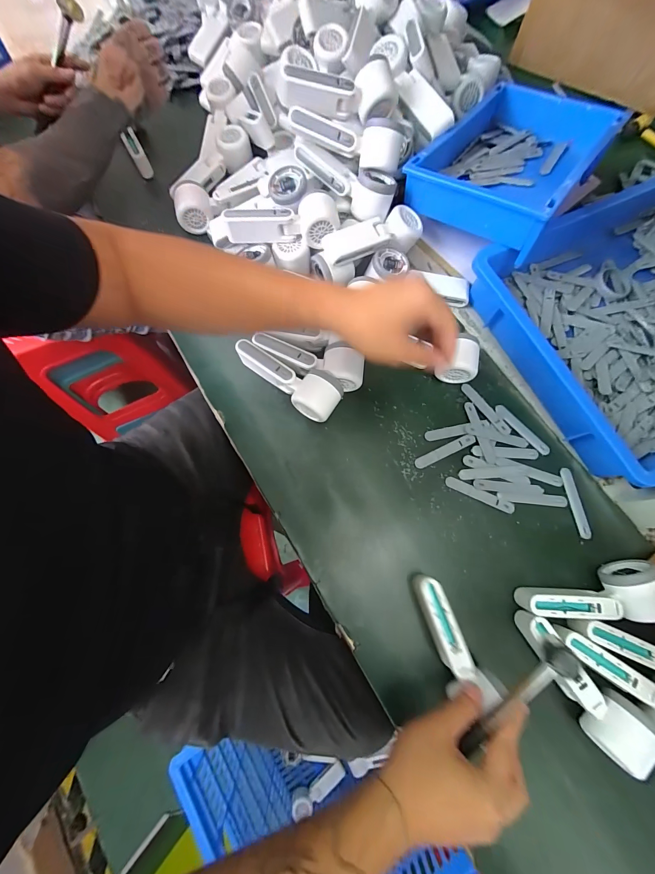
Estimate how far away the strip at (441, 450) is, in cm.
45.6
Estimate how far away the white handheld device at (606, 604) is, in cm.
38.4
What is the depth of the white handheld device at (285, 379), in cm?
45.6
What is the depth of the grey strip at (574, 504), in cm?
43.6
